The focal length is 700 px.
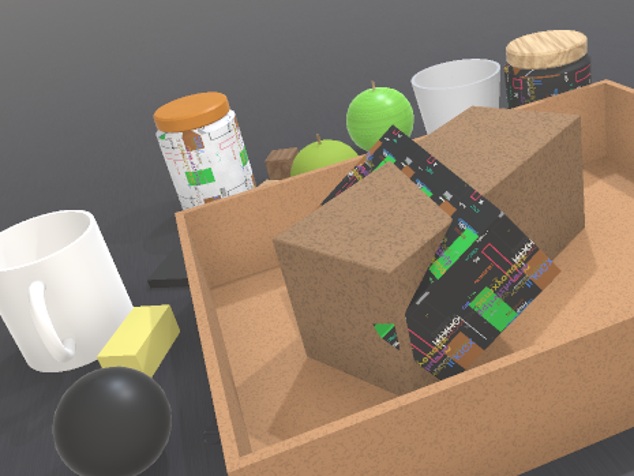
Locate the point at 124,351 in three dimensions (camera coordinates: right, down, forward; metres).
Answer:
(-0.135, 0.080, 0.503)

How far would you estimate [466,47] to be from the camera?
42.42 inches

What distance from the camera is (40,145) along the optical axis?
43.53 inches

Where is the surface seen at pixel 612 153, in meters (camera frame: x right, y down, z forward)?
(0.276, -0.079, 0.636)

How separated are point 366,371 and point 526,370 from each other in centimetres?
13.3

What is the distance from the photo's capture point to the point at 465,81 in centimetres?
70.6

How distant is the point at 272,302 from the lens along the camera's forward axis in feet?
1.833

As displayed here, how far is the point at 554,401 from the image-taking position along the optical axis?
1.130ft

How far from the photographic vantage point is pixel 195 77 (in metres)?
1.278

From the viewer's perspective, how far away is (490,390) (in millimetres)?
330

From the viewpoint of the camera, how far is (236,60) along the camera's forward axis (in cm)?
132.2

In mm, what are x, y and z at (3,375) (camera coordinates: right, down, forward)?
(-243, 107, 561)

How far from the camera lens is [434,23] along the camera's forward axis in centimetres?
125.0
